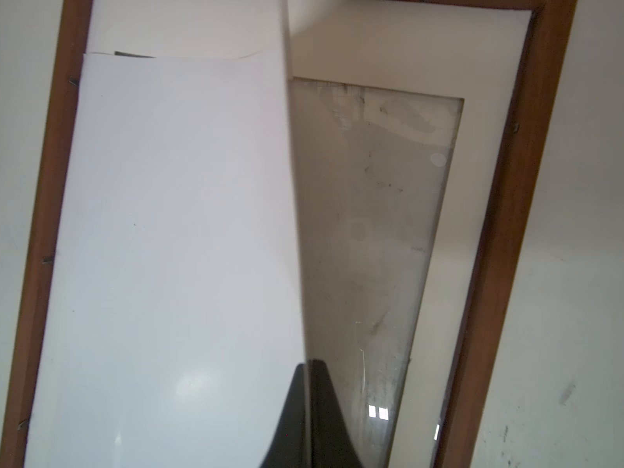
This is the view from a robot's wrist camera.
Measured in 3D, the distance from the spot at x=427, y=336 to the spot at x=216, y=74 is 0.226 m.
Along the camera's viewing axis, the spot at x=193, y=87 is 0.191 m out.
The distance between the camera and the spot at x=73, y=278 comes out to 0.214 m.
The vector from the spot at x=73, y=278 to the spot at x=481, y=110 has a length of 0.325 m.
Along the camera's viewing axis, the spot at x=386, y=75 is 0.172 m out.
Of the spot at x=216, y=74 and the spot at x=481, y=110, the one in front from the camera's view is the spot at x=481, y=110.
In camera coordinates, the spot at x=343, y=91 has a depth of 0.176 m.
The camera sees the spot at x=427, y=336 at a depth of 0.173 m.
